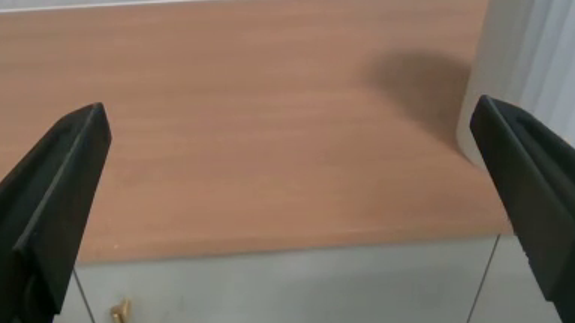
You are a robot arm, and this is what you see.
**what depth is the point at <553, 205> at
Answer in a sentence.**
The depth of the point at <553, 205> is 9.9 cm.

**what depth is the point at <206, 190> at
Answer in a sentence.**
The depth of the point at <206, 190> is 45.1 cm.

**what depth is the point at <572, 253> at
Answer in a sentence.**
The depth of the point at <572, 253> is 9.4 cm.

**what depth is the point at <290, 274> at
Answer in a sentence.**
The depth of the point at <290, 274> is 44.0 cm.

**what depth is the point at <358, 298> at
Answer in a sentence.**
The depth of the point at <358, 298> is 48.5 cm.

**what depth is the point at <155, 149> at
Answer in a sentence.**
The depth of the point at <155, 149> is 49.7 cm.

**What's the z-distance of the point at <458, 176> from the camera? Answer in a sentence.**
The picture puts the point at <458, 176> at a depth of 47.0 cm.

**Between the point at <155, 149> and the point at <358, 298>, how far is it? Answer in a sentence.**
The point at <358, 298> and the point at <155, 149> are 25.1 cm apart.

